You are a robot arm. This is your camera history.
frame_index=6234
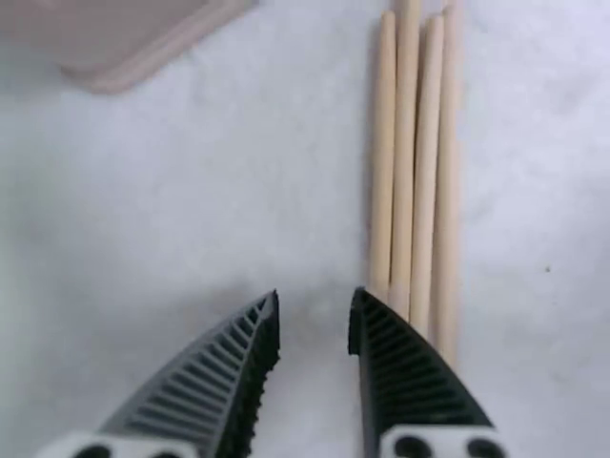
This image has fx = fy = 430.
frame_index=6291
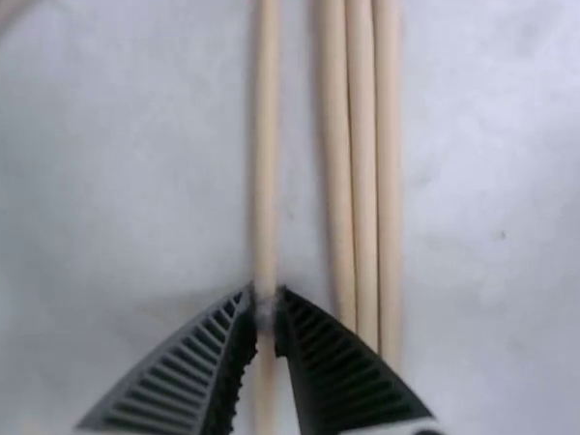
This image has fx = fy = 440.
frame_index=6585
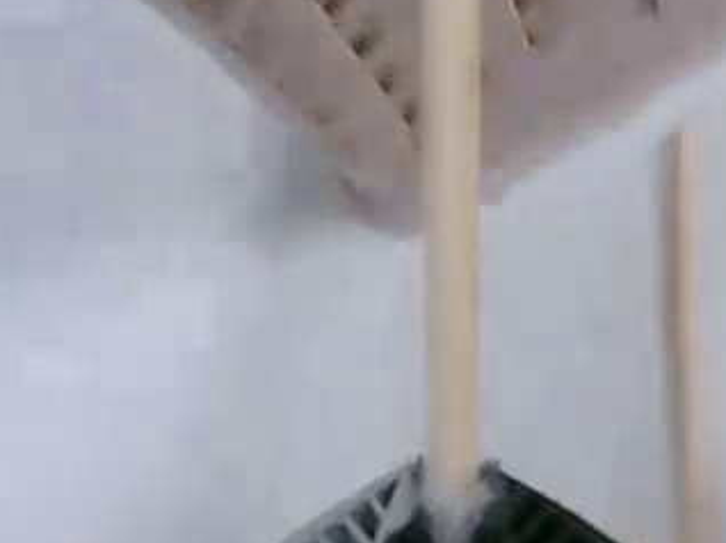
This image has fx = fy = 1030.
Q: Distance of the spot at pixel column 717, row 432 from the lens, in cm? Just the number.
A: 22.4
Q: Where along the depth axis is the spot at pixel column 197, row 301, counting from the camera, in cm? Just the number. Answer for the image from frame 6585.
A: 27.5
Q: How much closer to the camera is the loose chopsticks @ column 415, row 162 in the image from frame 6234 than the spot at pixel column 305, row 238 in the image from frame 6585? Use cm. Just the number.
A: 13.3
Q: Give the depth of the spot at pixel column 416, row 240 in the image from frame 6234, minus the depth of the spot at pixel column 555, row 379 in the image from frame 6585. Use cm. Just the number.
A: -10.3
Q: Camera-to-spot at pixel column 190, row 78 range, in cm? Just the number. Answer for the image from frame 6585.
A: 28.4
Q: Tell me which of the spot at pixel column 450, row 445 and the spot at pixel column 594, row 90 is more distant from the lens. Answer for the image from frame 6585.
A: spot at pixel column 594, row 90
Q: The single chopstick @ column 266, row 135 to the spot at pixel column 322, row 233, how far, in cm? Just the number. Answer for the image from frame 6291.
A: 3.3
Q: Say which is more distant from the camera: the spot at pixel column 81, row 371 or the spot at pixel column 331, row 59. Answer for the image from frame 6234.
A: spot at pixel column 81, row 371
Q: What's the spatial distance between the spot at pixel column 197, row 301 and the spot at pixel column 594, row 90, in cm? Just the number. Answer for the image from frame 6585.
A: 11.5
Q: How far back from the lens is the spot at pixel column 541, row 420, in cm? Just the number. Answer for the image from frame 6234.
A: 14.4
